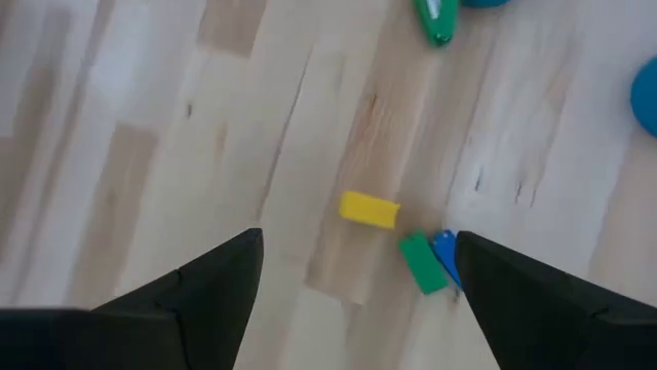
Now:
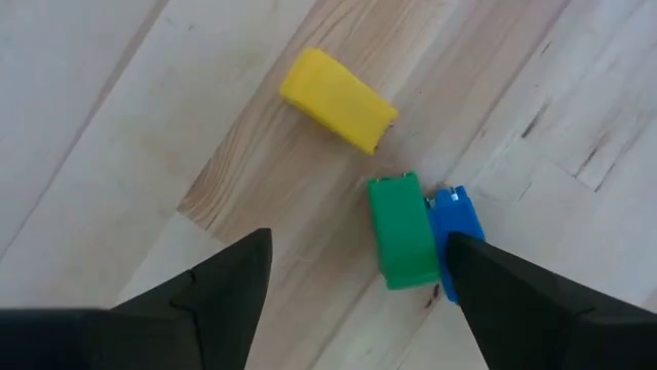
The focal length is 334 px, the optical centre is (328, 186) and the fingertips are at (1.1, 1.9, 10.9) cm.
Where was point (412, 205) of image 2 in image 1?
[424, 251]
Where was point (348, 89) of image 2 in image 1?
[371, 204]
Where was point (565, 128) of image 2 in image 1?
[498, 179]
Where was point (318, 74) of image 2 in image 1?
[354, 203]
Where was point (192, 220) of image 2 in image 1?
[314, 287]
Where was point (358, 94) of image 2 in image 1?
[377, 204]
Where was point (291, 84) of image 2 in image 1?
[343, 212]
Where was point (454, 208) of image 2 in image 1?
[446, 242]
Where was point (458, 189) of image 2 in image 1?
[447, 231]
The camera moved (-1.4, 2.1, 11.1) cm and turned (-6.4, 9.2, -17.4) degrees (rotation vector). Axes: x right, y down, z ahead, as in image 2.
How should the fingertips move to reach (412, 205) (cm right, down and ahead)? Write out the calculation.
In image 1: (424, 251)
Lens distortion: small
With the camera's turn undone = (424, 251) rotated by (6.4, -9.2, 17.4) degrees = (351, 229)
Shift in x = 351 - 412 = -61 px
Pixels from centre = 351 - 328 = 23 px
Depth = (focal length × move right - pixels from centre × move ahead) / shift = (334 × (-1.4) - 23 × 11.1) / (-61) = (-467.6 - 255.3) / (-61) = -722.9 / (-61) = 11.9 cm
Right of the camera = (x - centre x) × depth / focal length = (412 - 328) × 11.9 / 334 = 3.0 cm
Down from the camera = (y - centre y) × depth / focal length = (205 - 186) × 11.9 / 334 = 0.7 cm
Offset = (right, down, depth) - fingertips = (3.0, 0.7, 11.9) - (1.1, 1.9, 10.9) = (1.9, -1.2, 1.0) cm
Is that point where the fingertips would close? maybe
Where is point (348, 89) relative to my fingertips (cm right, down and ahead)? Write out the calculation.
In image 1: (371, 204)
Lens distortion: small
With the camera's turn undone = (371, 204) rotated by (6.4, -9.2, 17.4) degrees = (316, 171)
Shift in y = 171 - 89 = 82 px
Pixels from centre = 171 - 186 = -15 px
Depth = (focal length × move down - pixels from centre × move ahead) / shift = (334 × 2.1 - (-15) × 11.1) / 82 = (701.4 - (-166.5)) / 82 = 867.9 / 82 = 10.6 cm
Right of the camera = (x - centre x) × depth / focal length = (348 - 328) × 10.6 / 334 = 0.6 cm
Down from the camera = (y - centre y) × depth / focal length = (89 - 186) × 10.6 / 334 = -3.1 cm
Offset = (right, down, depth) - fingertips = (0.6, -3.1, 10.6) - (1.1, 1.9, 10.9) = (-0.5, -5.0, -0.3) cm
Is that point where the fingertips would close? no
